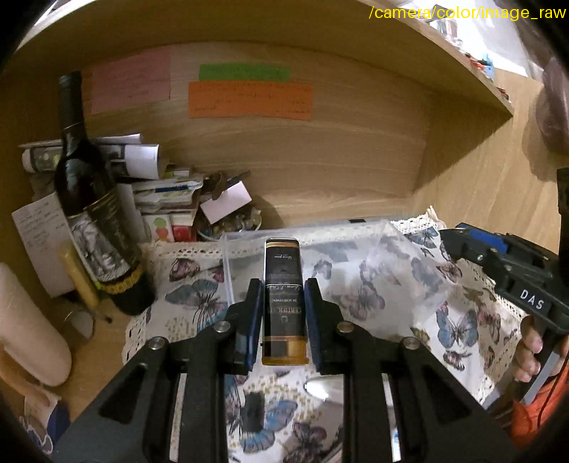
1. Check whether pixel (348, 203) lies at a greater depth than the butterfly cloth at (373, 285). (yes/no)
Yes.
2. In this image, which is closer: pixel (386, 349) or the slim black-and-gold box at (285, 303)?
Pixel (386, 349).
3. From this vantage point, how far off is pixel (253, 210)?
Around 36.2 centimeters.
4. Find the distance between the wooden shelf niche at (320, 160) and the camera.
Around 39.7 centimeters.
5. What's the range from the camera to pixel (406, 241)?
Around 28.7 centimeters.
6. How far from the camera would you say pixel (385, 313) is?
Around 26.7 centimeters.
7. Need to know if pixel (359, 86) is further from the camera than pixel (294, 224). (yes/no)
No.
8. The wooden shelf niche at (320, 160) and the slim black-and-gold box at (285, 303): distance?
Around 34.2 centimeters.
